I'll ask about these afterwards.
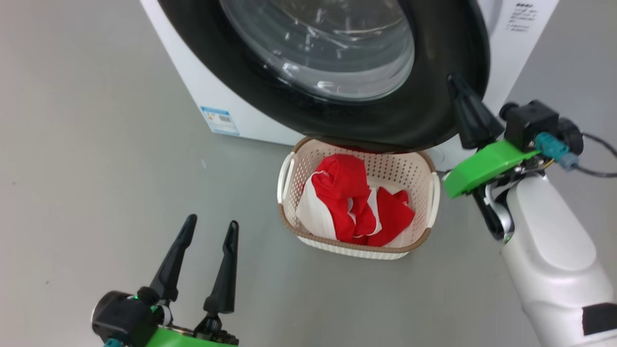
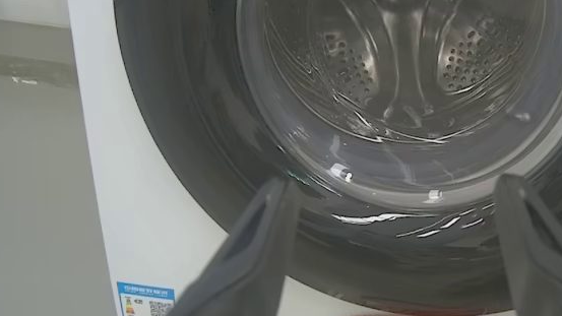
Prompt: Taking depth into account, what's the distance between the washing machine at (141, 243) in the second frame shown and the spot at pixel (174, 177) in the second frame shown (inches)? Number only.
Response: 4.1

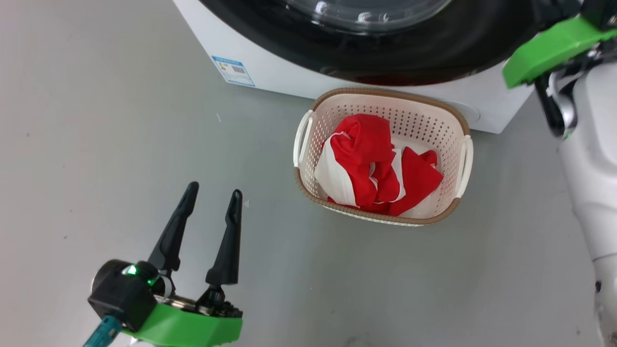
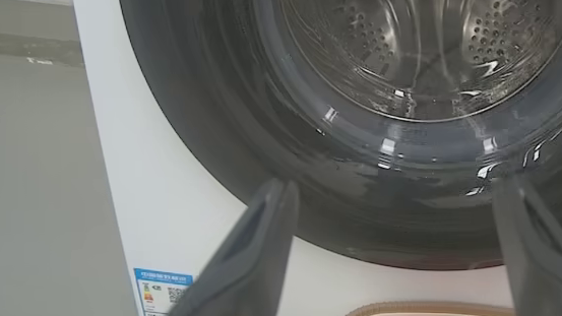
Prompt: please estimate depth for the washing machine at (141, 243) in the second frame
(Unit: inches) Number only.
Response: 23.7

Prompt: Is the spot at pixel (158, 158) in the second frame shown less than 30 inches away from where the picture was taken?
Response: yes

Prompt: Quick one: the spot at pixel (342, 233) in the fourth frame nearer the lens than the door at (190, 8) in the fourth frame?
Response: no

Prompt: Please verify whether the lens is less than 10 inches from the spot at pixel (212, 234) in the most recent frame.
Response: no

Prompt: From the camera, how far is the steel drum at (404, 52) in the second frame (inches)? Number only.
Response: 18.6

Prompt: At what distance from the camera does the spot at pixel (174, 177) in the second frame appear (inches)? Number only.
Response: 21.6

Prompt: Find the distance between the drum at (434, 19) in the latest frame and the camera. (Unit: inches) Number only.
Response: 17.0

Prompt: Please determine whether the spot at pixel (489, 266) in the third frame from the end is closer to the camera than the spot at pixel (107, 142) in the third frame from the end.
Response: yes

